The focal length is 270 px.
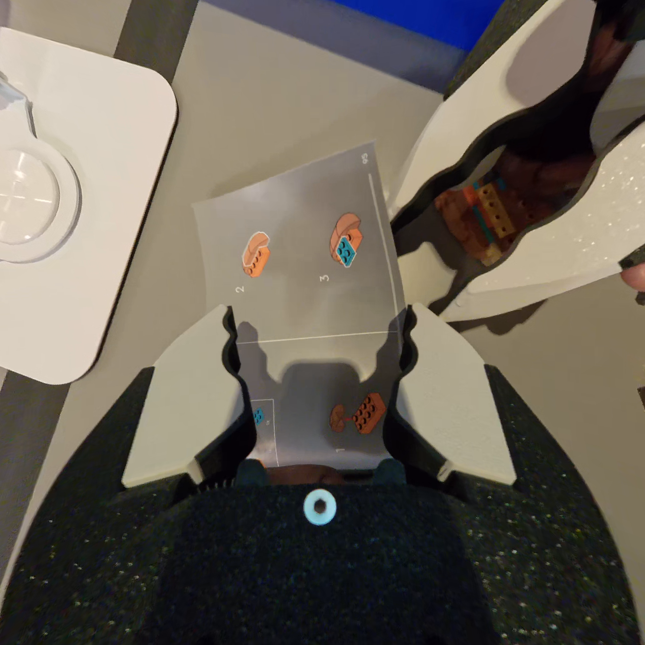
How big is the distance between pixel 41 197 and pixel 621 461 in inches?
16.09

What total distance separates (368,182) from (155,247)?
15.0 centimetres

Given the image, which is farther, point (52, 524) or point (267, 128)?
point (267, 128)

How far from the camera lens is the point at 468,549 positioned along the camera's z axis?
0.044 metres

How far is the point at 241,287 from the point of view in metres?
0.176

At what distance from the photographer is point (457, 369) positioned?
0.281 ft

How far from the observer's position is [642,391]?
167mm

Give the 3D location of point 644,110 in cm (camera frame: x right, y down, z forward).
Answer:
(10.7, -7.0, 9.0)

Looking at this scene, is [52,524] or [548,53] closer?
[52,524]

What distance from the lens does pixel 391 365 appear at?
0.498 feet

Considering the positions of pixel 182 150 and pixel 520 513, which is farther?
pixel 182 150

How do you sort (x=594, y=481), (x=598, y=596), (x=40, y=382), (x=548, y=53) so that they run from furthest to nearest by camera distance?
(x=40, y=382) → (x=594, y=481) → (x=548, y=53) → (x=598, y=596)

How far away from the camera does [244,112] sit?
185 mm

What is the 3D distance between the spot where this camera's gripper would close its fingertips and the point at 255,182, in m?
0.103

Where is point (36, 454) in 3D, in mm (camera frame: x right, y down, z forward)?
(-200, 92, 189)

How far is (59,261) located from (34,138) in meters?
0.084

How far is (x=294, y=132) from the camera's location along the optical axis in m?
0.183

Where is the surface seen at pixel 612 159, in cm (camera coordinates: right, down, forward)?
(8.4, -4.7, 7.8)

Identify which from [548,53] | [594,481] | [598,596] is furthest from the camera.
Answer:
[594,481]

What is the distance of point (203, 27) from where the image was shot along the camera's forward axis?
0.188m

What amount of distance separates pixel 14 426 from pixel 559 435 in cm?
36.6

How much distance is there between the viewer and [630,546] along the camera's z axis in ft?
0.542

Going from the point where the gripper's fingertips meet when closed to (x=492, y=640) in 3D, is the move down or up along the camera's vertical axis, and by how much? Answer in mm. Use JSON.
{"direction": "down", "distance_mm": 52}

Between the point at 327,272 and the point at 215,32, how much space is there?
7.55 inches

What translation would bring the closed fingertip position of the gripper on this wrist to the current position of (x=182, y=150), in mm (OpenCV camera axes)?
(-96, -110, 43)

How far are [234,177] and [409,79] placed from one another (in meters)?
0.132

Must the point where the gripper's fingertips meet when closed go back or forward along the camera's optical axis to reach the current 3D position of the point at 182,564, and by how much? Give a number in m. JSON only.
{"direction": "back", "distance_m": 0.101}
